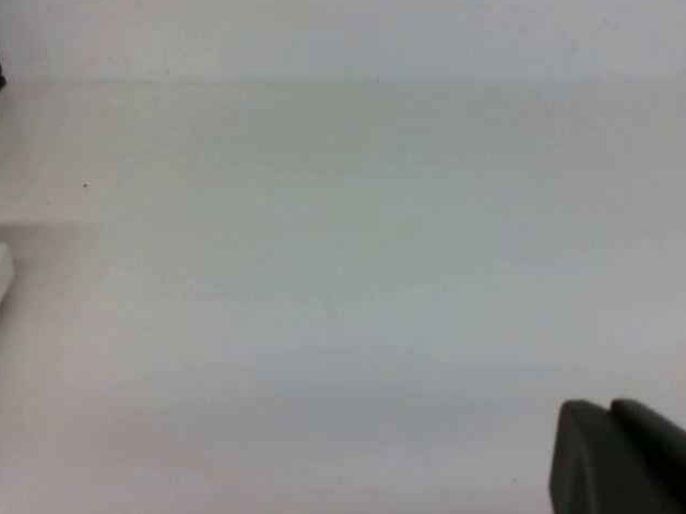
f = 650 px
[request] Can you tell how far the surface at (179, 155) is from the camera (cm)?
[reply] Estimated at 44.3 cm.
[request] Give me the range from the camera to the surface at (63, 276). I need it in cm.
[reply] I'd estimate 34.6 cm.
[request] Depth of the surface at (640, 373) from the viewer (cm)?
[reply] Approximately 31.2 cm.
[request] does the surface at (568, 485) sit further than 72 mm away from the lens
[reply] Yep
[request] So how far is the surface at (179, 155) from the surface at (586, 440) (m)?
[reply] approx 0.386 m
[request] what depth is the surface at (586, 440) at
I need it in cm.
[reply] Depth: 9.8 cm.
